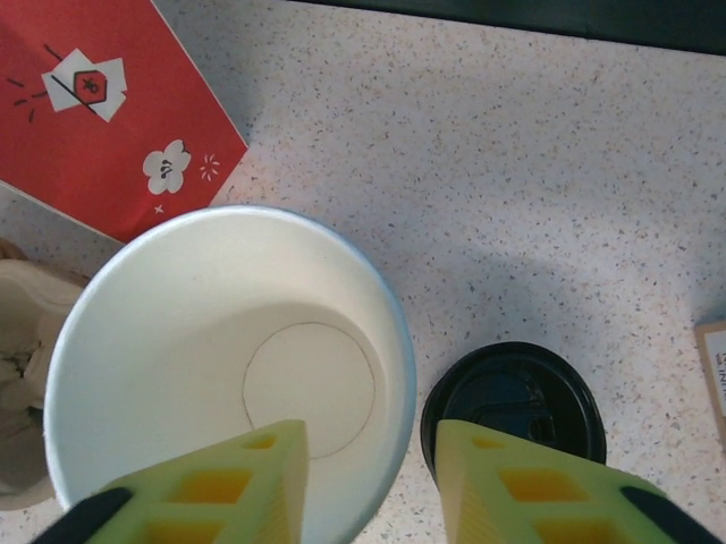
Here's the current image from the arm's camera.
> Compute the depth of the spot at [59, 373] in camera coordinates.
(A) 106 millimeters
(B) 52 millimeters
(A) 106 millimeters
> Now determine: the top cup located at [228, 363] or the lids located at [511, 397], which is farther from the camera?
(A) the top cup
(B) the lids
(B) the lids
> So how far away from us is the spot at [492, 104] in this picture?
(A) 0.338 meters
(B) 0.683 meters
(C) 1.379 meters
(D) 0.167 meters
(A) 0.338 meters
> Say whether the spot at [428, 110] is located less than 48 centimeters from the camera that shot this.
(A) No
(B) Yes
(B) Yes
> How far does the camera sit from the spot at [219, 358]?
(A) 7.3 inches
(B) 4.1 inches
(A) 7.3 inches
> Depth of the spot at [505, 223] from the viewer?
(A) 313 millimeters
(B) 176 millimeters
(A) 313 millimeters
